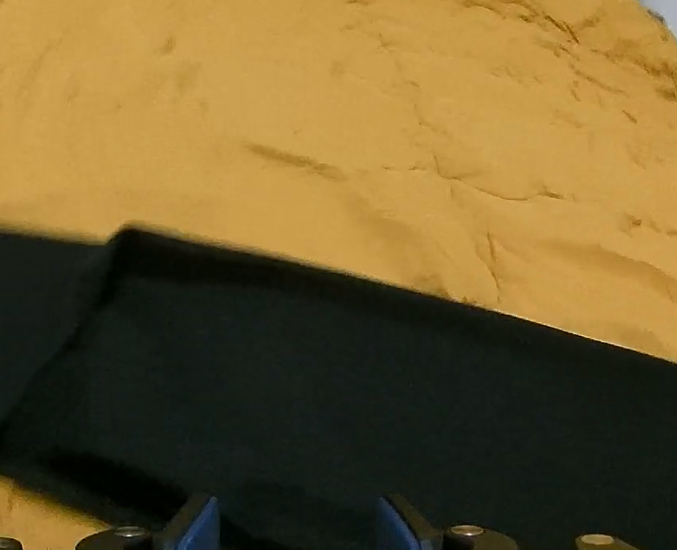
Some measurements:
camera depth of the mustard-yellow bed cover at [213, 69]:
19.9 inches
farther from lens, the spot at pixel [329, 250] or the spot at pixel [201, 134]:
the spot at pixel [201, 134]
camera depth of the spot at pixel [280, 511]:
8.5 inches
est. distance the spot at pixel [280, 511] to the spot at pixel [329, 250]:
6.6 inches
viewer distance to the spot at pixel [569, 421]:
11.4 inches
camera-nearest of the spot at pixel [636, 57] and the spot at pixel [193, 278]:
the spot at pixel [193, 278]
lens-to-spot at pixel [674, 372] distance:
13.5 inches
